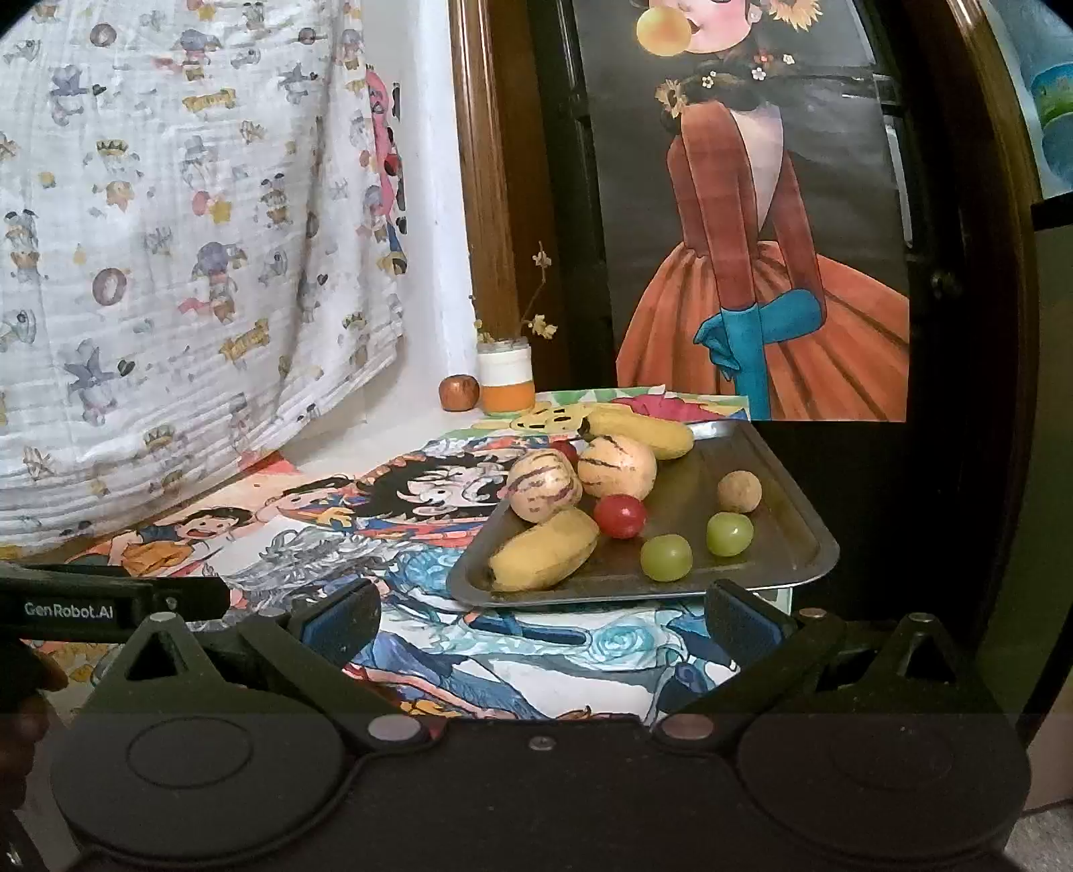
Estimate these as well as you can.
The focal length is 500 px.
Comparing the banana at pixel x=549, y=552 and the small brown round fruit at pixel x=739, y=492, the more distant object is the small brown round fruit.
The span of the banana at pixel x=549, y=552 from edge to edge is 3.0cm.
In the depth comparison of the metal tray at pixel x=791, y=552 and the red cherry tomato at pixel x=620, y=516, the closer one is the metal tray.
